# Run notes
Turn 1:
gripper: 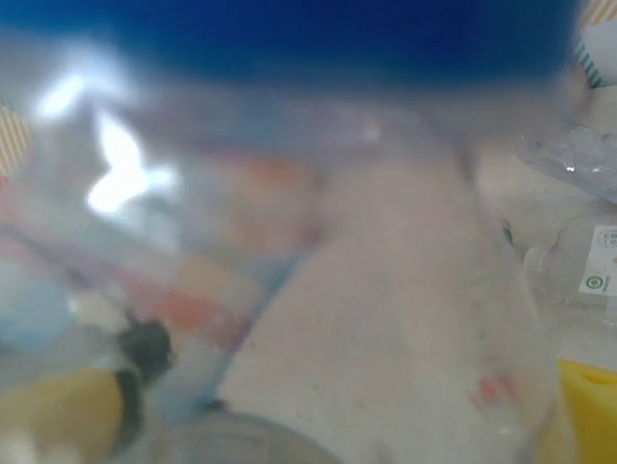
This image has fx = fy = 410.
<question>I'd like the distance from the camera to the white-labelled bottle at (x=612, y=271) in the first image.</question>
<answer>30 centimetres</answer>
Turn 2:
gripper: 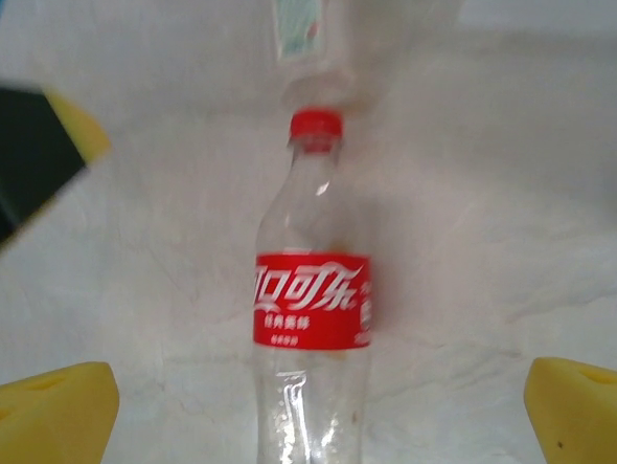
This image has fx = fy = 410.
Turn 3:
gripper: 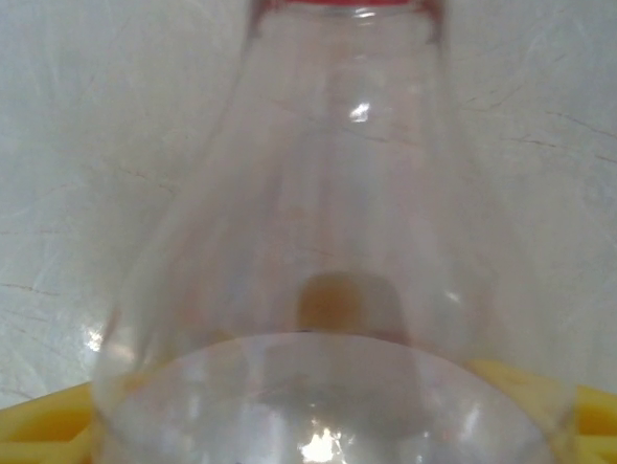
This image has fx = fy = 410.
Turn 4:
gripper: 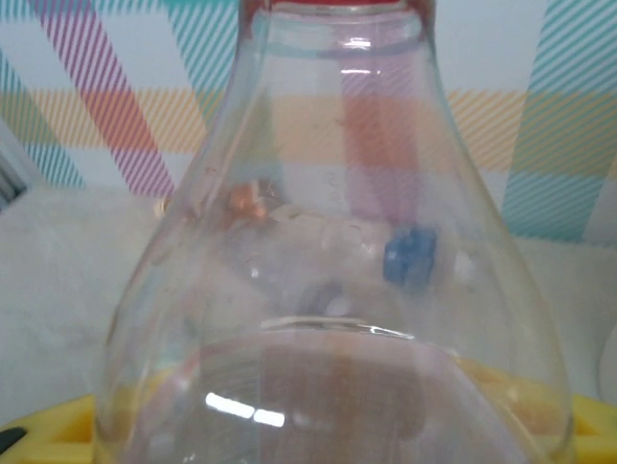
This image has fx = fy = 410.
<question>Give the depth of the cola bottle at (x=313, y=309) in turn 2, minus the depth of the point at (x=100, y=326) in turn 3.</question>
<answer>10 centimetres</answer>
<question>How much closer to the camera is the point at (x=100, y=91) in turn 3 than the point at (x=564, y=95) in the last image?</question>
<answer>27 centimetres</answer>
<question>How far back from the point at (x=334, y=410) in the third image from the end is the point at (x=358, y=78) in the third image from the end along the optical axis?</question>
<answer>6 centimetres</answer>
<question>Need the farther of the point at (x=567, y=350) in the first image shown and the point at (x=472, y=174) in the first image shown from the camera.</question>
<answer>the point at (x=472, y=174) in the first image shown</answer>
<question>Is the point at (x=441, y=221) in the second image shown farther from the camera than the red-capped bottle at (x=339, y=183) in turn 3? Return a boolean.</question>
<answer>true</answer>
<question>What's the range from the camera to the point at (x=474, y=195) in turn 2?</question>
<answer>22 centimetres</answer>
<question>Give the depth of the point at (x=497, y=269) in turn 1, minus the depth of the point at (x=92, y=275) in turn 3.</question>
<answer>35 centimetres</answer>
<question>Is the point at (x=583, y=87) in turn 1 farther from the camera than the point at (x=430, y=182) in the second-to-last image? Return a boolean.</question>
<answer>true</answer>
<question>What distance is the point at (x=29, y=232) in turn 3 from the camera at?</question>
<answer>9 centimetres</answer>
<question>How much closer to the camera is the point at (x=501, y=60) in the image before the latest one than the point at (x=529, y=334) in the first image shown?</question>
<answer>30 centimetres</answer>
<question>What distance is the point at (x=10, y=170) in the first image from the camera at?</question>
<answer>61 centimetres</answer>
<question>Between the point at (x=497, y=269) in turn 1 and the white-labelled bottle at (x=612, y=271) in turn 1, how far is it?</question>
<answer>14 centimetres</answer>
